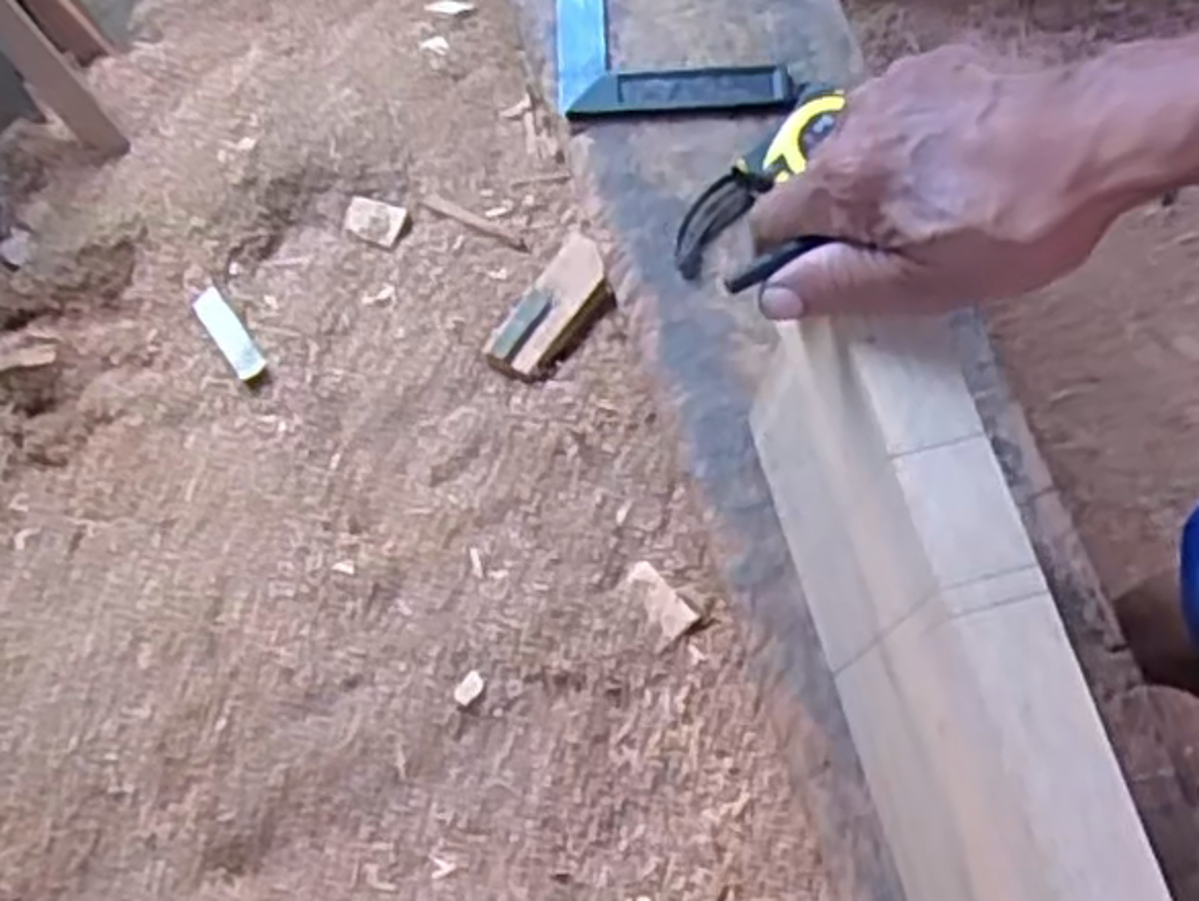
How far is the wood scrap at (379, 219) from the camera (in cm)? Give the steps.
Opposite edges: (344, 214), (405, 231)
Real span ≈ 5.1 cm
Span in the image = √((405 − 344)² + (231 − 214)²) = 63 px
Focal length ≈ 1260 px
Depth = focal length × real span ÷ span in the image = 1260 × 5.1 ÷ 63 = 102.0 cm
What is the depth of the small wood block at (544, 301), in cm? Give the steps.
Opposite edges: (598, 245), (501, 371)
Real span ≈ 11.2 cm
Span in the image = √((598 − 501)² + (371 − 245)²) = 159 px
Depth = focal length × real span ÷ span in the image = 1260 × 11.2 ÷ 159 = 88.8 cm
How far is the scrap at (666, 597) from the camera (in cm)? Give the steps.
Opposite edges: (628, 569), (685, 633)
Real span ≈ 5.4 cm
Span in the image = √((685 − 628)² + (633 − 569)²) = 86 px
Depth = focal length × real span ÷ span in the image = 1260 × 5.4 ÷ 86 = 79.1 cm
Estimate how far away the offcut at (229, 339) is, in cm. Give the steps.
Opposite edges: (201, 293), (257, 377)
Real span ≈ 7.5 cm
Span in the image = √((257 − 201)² + (377 − 293)²) = 101 px
Depth = focal length × real span ÷ span in the image = 1260 × 7.5 ÷ 101 = 93.6 cm
